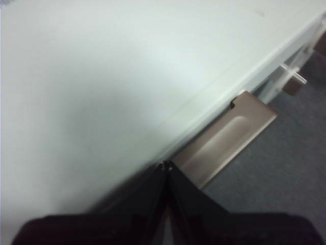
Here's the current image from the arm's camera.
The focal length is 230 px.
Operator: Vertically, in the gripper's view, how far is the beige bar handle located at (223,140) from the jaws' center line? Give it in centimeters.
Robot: 1.6 up
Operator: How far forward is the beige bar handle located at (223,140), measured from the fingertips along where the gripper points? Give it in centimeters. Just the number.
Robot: 1.4
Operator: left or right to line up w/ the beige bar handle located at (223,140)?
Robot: right
